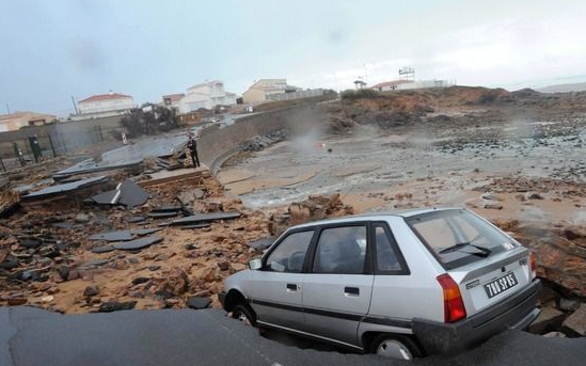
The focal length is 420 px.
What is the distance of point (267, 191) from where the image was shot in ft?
61.9

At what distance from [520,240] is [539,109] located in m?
53.2

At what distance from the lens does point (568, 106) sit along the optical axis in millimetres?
48422

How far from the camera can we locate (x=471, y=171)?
18665 mm

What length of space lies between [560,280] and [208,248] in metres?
6.76

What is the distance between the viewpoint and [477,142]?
1142 inches

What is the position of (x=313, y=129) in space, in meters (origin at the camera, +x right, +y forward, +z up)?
(2.48, 50.12, 6.35)

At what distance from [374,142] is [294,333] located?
35002 mm

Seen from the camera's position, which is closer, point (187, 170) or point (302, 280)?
point (302, 280)

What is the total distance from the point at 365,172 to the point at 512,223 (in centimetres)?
1335

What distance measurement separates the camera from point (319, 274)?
4035mm

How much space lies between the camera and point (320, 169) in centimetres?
2429

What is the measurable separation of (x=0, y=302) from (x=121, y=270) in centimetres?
196

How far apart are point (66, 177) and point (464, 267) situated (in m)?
17.8

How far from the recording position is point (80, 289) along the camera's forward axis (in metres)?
7.11

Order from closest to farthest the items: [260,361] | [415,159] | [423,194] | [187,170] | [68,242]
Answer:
1. [260,361]
2. [68,242]
3. [423,194]
4. [187,170]
5. [415,159]

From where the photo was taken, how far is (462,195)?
546 inches

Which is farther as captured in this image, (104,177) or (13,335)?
(104,177)

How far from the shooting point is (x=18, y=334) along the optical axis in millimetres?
5225

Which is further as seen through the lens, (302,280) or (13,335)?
(13,335)

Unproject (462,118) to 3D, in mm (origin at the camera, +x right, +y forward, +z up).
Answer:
(20496, 49645, 7719)

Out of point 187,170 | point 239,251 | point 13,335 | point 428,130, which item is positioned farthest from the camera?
point 428,130

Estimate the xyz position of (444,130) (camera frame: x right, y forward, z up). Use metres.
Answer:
(15.16, 41.21, 5.22)
